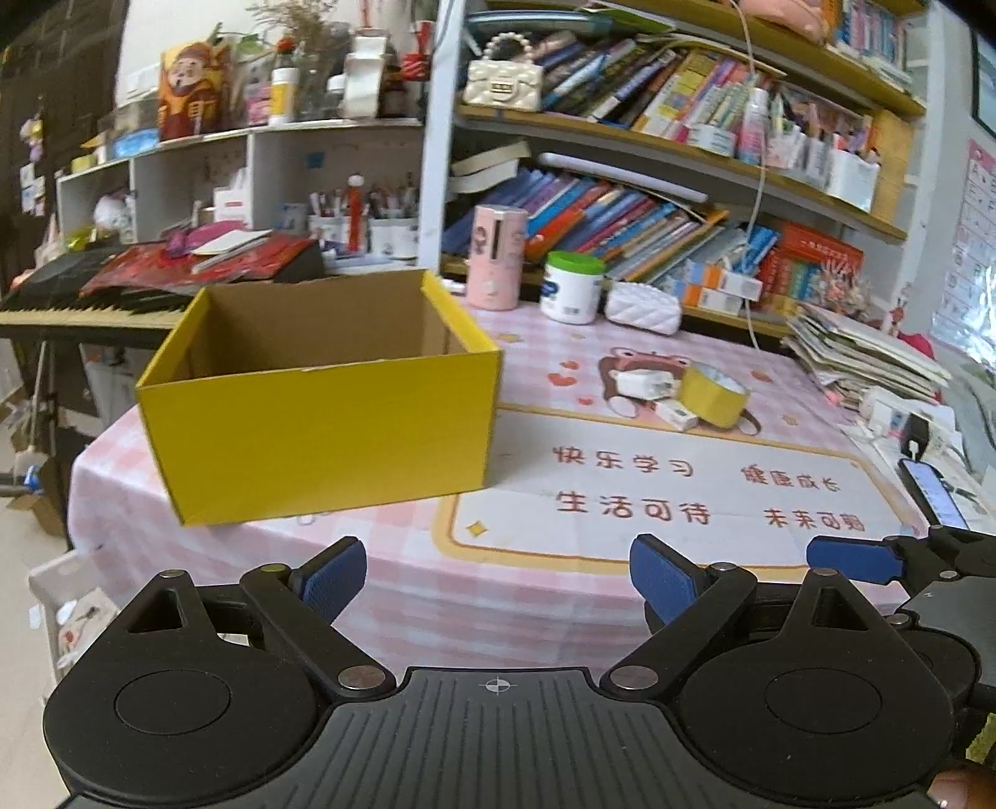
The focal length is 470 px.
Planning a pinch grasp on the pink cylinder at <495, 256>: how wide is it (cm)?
8.3
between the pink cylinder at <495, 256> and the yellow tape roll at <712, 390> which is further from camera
pink cylinder
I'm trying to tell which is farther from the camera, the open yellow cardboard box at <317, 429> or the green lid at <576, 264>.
green lid
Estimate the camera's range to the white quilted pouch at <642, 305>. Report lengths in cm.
70.8
